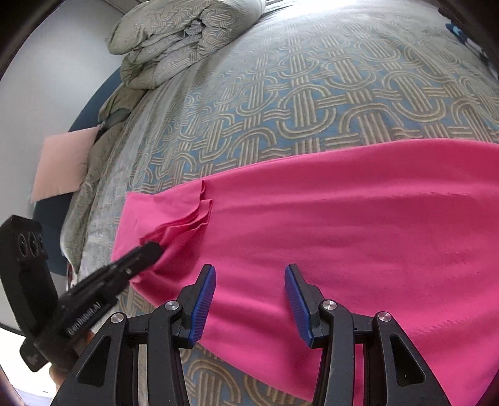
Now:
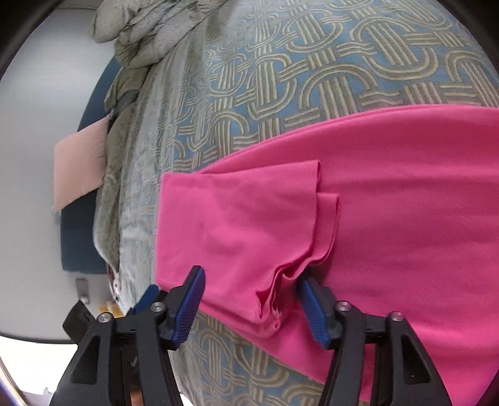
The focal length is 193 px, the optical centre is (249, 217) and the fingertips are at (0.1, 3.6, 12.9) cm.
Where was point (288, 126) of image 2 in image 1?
[216, 170]
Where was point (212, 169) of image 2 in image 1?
[168, 193]
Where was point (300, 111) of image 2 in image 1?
[226, 160]
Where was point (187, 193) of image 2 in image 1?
[147, 210]
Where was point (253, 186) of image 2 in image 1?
[192, 207]
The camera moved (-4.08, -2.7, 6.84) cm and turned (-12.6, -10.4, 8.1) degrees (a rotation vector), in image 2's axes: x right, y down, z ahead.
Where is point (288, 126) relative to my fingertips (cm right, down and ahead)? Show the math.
In image 1: (216, 170)
Lens distortion: too large to triangulate
Estimated depth ≈ 13.5 cm
Right of the camera ≈ 3.1 cm
Down from the camera ≈ -7.1 cm
From the fingertips = (right, down, depth) − fingertips = (3.1, -7.1, 13.5) − (0.1, 3.6, 12.9) = (3.0, -10.7, 0.6) cm
Between the fingers? no
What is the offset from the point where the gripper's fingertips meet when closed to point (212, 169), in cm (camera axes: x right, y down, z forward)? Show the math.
In image 1: (168, 193)
Lens distortion: too large to triangulate
Estimated depth ≈ 18.0 cm
Right of the camera ≈ -3.5 cm
Down from the camera ≈ -4.7 cm
From the fingertips = (right, down, depth) − fingertips = (-3.5, -4.7, 18.0) − (0.1, 3.6, 12.9) = (-3.6, -8.3, 5.1) cm
Between the fingers? no
